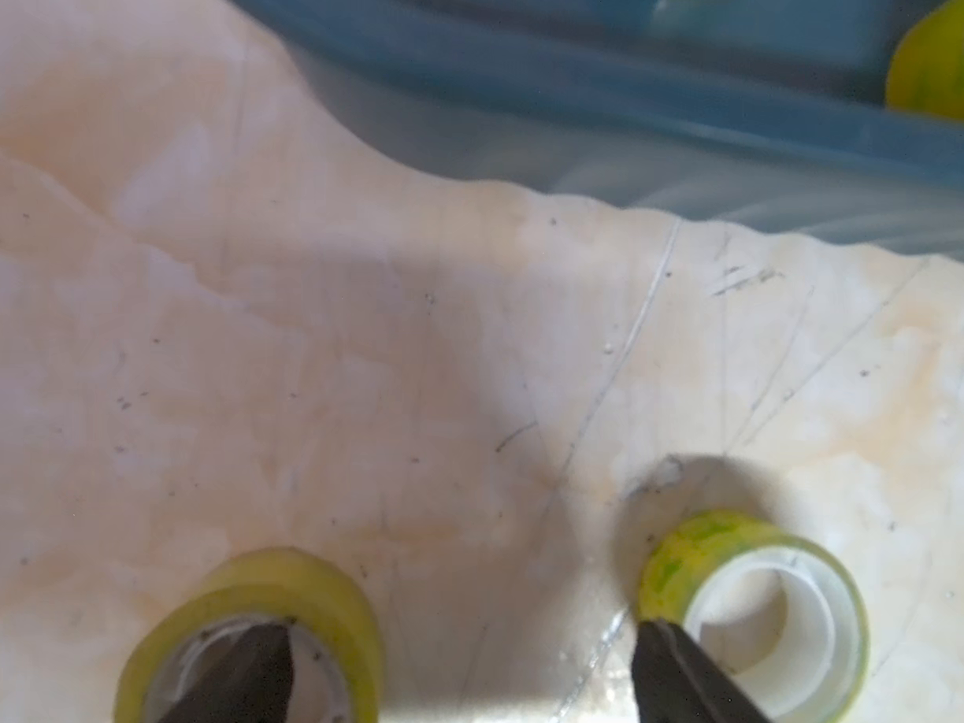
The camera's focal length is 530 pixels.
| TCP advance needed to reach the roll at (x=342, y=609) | 0.5 centimetres |
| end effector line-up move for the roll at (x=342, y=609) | Left: 2.2 centimetres, up: 0.4 centimetres |
